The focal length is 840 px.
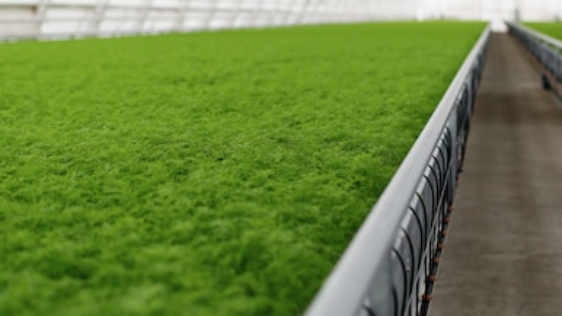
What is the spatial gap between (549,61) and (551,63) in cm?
34

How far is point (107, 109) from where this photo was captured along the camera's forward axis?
6.70m

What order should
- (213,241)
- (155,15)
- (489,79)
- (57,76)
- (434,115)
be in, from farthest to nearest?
(155,15), (489,79), (57,76), (434,115), (213,241)

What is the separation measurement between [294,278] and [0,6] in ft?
74.9

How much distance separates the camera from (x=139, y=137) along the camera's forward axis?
5.30 metres

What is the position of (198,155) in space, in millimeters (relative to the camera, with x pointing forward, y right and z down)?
(4654, -455, -17)

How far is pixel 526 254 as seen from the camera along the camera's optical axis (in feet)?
23.4

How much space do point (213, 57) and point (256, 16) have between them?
34529 millimetres

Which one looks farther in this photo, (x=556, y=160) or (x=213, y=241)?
(x=556, y=160)

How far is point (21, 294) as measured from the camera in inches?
97.8

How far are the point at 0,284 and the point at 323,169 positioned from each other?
6.51ft

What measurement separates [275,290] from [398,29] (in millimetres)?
27548

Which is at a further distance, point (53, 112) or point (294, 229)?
point (53, 112)

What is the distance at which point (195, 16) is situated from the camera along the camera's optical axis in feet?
128

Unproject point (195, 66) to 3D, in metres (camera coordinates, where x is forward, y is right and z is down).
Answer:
(11.20, -1.14, -1.23)

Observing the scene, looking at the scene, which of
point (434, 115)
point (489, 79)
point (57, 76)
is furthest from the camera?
point (489, 79)

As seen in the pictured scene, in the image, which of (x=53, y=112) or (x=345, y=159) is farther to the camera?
(x=53, y=112)

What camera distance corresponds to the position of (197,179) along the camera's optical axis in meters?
4.02

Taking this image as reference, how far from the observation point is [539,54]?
19752mm

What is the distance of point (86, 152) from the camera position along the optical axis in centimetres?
478

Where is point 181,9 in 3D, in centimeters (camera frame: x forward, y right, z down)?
(3553, -425, -632)

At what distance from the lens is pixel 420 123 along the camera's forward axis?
229 inches

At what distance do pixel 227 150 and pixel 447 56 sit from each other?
892 cm
